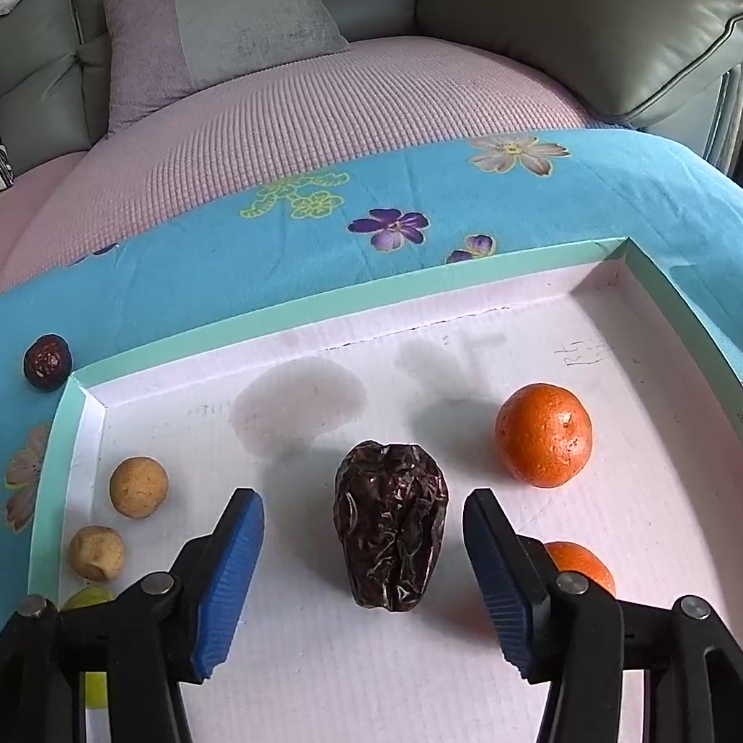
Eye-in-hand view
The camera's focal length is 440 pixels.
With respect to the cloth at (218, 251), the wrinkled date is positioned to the right in the frame.
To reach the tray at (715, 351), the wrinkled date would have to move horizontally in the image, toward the right.
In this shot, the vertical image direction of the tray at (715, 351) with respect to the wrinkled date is up.
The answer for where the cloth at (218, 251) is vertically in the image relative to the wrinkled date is up.
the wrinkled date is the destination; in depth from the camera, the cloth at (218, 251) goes closer
